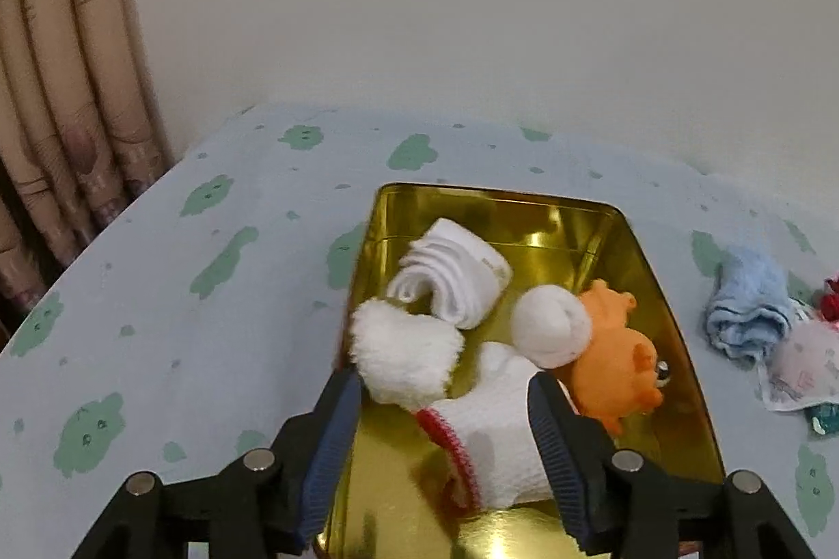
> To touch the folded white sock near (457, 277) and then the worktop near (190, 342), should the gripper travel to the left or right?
left
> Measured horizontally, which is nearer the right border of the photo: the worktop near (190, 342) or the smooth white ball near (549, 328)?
the smooth white ball
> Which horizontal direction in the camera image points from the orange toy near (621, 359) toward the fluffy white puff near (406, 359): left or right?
left
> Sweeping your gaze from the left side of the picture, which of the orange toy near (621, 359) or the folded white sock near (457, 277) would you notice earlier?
the folded white sock
